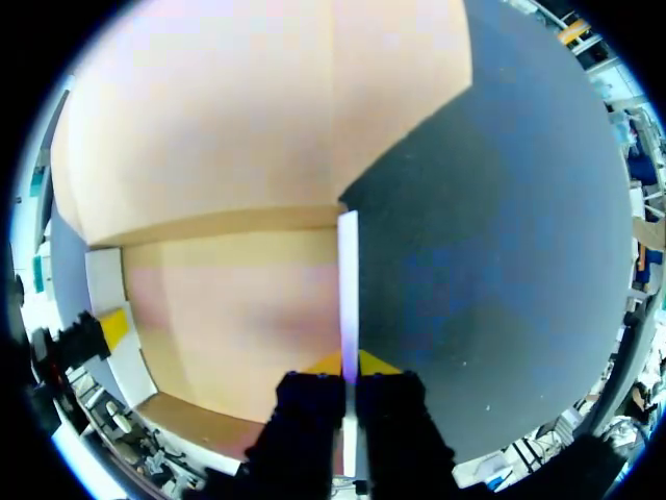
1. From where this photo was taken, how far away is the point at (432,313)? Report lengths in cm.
11
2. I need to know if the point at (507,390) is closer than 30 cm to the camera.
Yep.
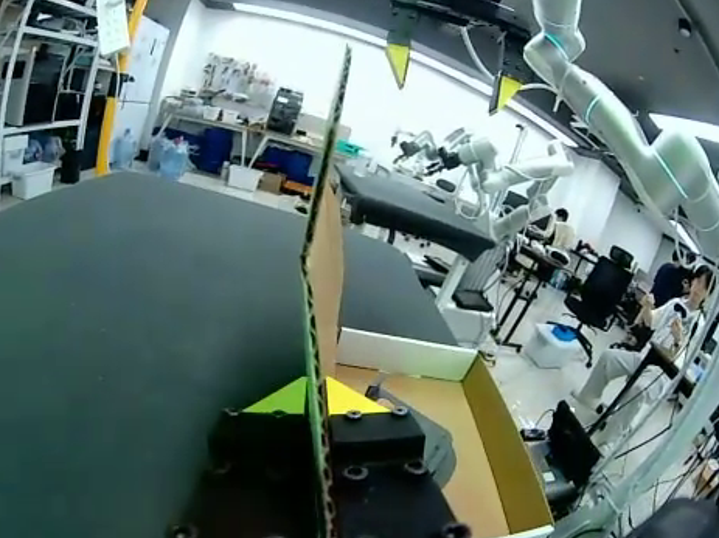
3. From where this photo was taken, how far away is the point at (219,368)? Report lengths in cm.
23
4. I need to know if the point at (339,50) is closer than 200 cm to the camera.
Nope.
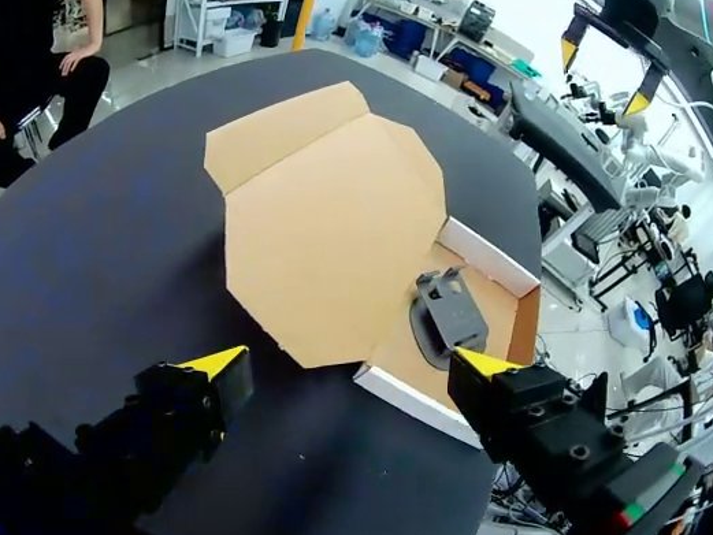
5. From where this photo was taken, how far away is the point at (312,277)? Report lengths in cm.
17
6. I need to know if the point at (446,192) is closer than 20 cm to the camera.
Nope.
